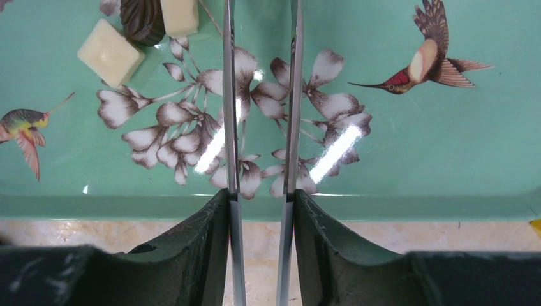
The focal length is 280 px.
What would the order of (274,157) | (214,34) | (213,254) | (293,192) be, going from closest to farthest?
1. (213,254)
2. (293,192)
3. (214,34)
4. (274,157)

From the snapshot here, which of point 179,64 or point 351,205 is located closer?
point 179,64

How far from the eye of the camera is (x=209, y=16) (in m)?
0.161

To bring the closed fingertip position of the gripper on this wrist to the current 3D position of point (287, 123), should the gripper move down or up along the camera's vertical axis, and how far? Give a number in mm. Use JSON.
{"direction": "up", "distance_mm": 41}

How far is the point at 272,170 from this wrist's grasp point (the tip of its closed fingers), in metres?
0.044

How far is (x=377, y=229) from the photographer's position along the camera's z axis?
0.687 feet

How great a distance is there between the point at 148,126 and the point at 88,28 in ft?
0.220

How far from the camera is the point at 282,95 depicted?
174 mm

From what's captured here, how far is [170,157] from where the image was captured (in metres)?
0.191

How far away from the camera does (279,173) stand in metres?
0.193

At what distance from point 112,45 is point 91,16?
0.101 ft

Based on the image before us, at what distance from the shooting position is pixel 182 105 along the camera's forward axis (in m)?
0.179

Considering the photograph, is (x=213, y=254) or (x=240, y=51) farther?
(x=240, y=51)

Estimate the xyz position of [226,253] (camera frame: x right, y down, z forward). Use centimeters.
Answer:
(-1.9, 4.1, 11.5)

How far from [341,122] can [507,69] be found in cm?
10.4

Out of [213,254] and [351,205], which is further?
[351,205]

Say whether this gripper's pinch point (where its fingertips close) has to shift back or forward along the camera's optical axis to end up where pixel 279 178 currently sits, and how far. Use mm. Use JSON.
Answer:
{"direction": "forward", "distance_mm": 45}

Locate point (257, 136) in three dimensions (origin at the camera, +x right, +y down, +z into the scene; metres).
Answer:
(-0.009, -0.012, 0.184)

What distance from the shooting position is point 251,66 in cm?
16.9

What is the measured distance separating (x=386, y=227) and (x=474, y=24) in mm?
143

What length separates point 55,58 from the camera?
172mm

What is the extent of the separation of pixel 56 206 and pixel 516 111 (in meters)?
0.323

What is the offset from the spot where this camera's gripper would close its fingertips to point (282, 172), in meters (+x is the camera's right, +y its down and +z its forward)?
(0.012, -0.008, 0.043)

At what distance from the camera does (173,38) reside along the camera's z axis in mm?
165

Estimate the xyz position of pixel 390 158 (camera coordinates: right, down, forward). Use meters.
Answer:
(0.081, 0.002, 0.186)

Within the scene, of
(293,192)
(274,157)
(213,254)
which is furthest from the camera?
(274,157)
